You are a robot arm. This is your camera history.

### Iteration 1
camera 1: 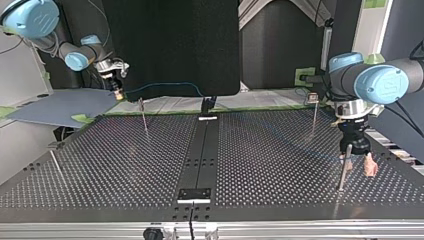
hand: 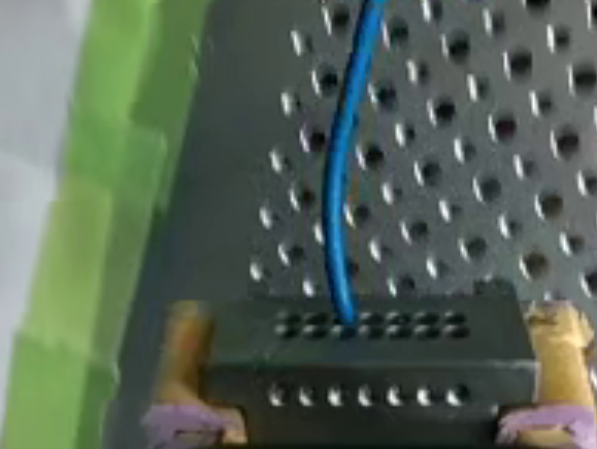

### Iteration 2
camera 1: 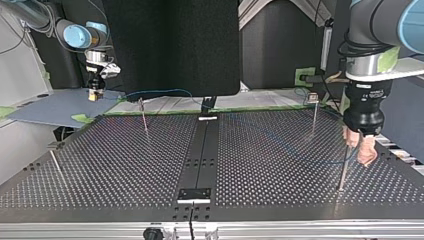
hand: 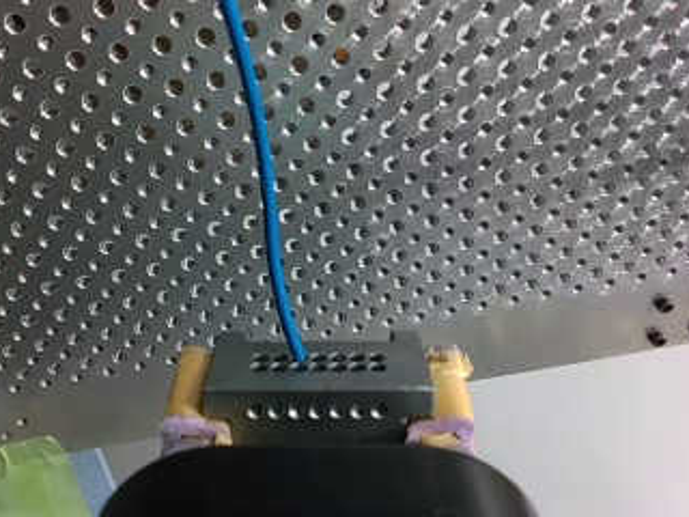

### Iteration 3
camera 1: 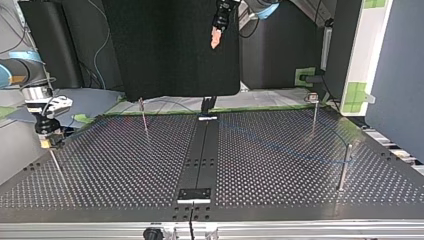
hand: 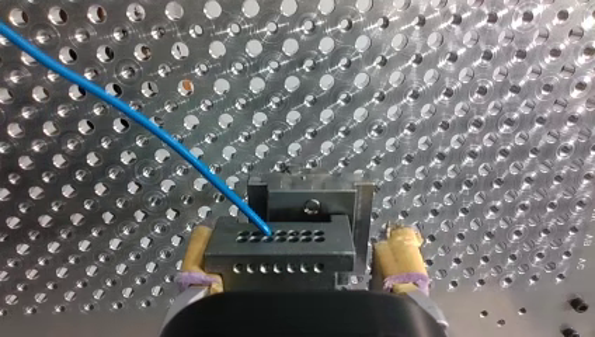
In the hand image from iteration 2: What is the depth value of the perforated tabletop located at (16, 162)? 31.7 centimeters
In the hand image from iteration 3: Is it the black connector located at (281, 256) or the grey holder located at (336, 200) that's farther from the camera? the grey holder
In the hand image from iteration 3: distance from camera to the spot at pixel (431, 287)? 31.9 centimeters
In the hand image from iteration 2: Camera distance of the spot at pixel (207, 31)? 29.7 centimeters
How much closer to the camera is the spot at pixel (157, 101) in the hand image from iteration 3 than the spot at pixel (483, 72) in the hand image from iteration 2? 7.0 centimeters
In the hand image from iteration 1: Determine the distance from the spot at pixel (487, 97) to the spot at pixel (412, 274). 6.2 centimeters
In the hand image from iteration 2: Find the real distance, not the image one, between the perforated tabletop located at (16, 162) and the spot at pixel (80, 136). 3.6 centimeters
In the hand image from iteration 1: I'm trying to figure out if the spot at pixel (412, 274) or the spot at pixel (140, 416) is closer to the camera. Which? the spot at pixel (412, 274)
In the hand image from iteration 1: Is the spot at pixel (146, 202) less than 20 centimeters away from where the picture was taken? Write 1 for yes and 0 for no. 0
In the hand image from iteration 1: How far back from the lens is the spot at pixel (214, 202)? 31.2 centimeters
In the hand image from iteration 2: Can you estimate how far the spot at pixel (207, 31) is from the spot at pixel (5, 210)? 14.2 centimeters
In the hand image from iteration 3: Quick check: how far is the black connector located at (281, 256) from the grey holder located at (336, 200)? 3.3 centimeters
